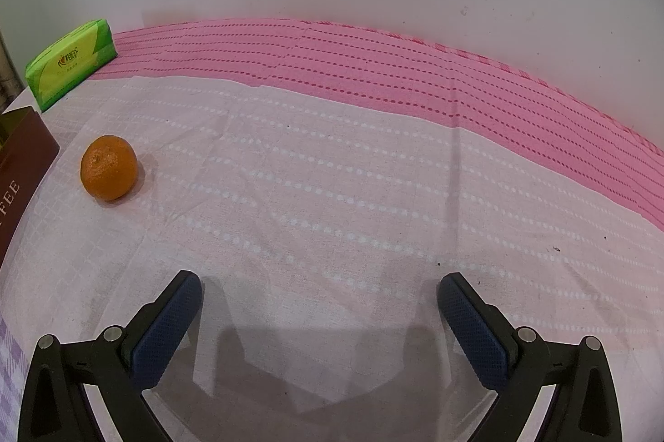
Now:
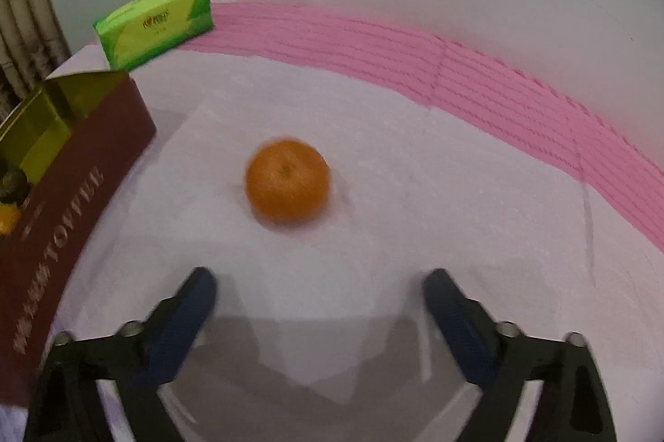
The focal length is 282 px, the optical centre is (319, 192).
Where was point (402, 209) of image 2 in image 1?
[196, 179]
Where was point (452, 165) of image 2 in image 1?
[261, 133]
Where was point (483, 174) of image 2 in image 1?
[296, 135]
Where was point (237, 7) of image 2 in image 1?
[142, 32]
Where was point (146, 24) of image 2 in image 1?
[60, 63]
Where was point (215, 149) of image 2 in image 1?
hidden
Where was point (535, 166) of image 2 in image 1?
[376, 118]
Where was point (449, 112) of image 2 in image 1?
[280, 87]
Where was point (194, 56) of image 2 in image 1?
[96, 84]
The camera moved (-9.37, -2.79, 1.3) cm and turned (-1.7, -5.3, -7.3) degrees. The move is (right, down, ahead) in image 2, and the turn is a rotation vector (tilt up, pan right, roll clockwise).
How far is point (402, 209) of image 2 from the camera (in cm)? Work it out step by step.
Match in image 1: (196, 179)
Lens distortion: too large to triangulate
Estimated depth ≈ 13.6 cm
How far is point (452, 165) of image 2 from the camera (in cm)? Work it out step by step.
Match in image 1: (261, 133)
Lens distortion: too large to triangulate
Estimated depth ≈ 15.4 cm
